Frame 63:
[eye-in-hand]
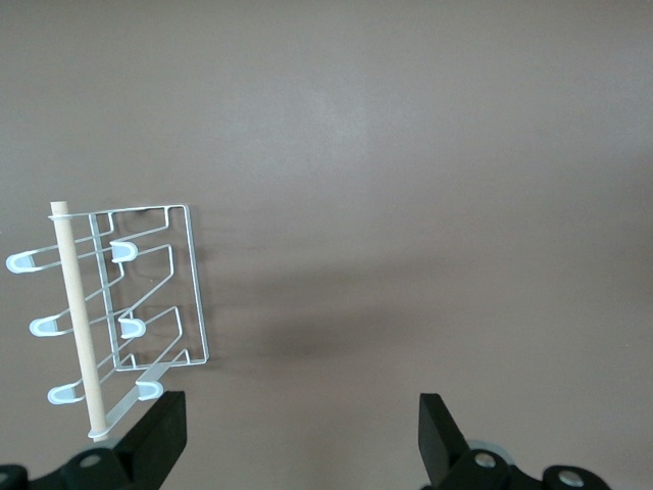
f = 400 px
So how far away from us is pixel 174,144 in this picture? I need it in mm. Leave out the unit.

523

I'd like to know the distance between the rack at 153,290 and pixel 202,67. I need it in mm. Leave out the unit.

304

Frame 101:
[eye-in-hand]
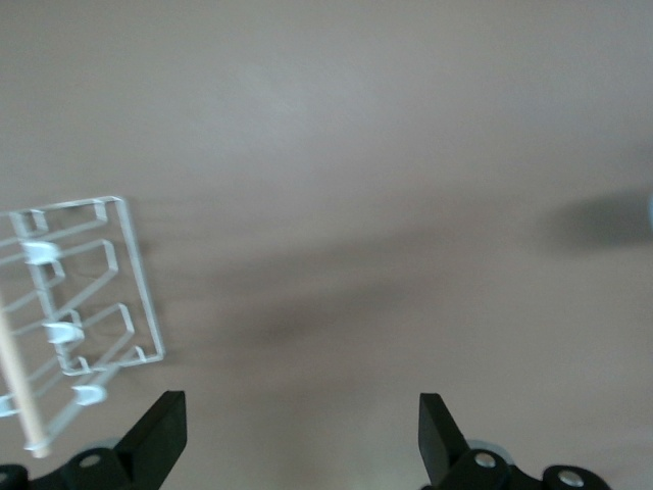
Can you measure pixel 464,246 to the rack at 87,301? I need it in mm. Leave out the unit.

522

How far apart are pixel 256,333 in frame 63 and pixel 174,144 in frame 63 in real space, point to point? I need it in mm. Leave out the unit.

281

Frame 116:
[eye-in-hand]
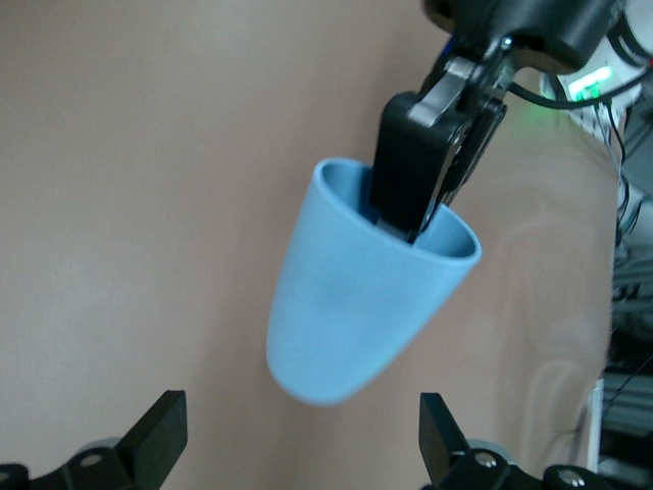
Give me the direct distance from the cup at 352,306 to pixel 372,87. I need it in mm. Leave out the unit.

493

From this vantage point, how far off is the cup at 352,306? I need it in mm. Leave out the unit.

238

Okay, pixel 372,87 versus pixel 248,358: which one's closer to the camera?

pixel 248,358

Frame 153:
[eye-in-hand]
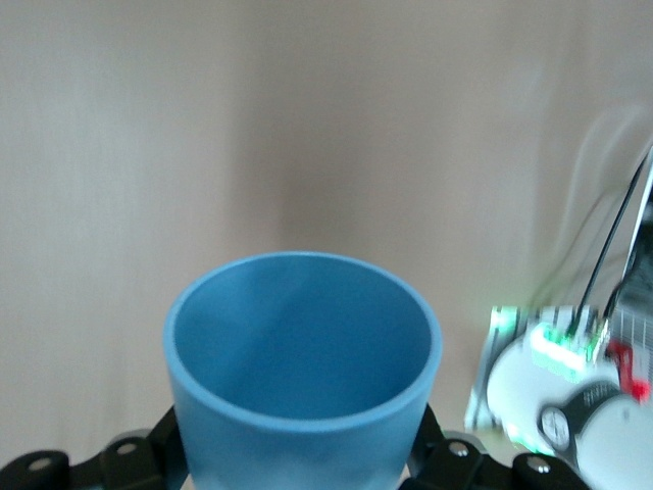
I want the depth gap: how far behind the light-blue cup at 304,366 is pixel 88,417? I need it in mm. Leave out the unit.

189

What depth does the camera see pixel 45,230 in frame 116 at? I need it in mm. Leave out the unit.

420

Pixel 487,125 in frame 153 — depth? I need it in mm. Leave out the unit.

487

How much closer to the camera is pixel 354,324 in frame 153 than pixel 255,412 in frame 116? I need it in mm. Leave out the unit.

267

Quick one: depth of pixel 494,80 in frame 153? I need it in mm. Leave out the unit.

477

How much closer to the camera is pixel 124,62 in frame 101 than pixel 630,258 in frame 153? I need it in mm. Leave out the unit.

144

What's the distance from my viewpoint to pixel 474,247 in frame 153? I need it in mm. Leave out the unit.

521

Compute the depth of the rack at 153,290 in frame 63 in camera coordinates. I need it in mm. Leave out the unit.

545

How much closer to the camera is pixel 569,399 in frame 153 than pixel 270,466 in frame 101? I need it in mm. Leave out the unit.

102

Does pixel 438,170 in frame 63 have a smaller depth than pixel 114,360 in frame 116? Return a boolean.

False

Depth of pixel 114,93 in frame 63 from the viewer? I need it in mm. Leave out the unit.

512

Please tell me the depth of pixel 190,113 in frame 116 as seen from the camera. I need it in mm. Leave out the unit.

505

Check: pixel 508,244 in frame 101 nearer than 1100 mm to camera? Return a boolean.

True

